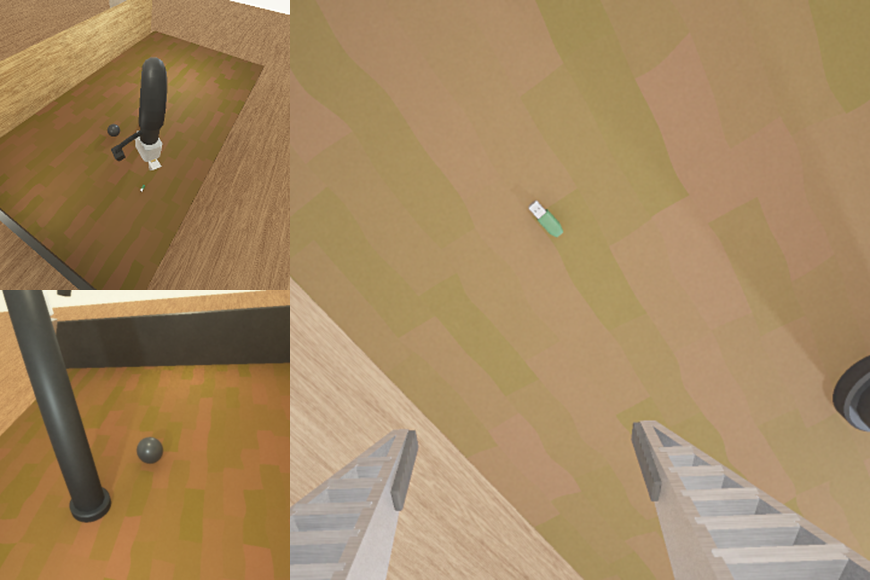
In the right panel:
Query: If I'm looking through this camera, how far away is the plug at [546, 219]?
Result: 34.6 centimetres.
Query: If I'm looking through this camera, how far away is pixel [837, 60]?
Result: 34.3 centimetres.
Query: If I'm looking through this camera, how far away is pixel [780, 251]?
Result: 40.3 centimetres.
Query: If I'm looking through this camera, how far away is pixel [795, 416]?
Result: 49.2 centimetres.
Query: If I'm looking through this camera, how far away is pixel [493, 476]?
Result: 47.0 centimetres.
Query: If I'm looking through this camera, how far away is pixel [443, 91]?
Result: 30.3 centimetres.
